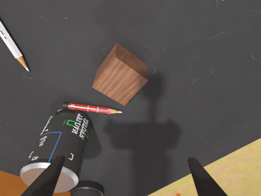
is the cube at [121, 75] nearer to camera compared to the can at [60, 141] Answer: Yes.
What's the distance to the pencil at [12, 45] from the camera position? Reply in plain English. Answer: It's roughly 8.1 inches from the lens.
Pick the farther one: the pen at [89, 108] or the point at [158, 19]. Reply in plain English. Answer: The pen at [89, 108] is more distant.
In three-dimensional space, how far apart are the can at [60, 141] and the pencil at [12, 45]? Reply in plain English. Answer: About 5.5 inches.
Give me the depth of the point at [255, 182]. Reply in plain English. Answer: Roughly 67.8 inches from the viewpoint.
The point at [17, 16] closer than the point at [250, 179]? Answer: Yes.
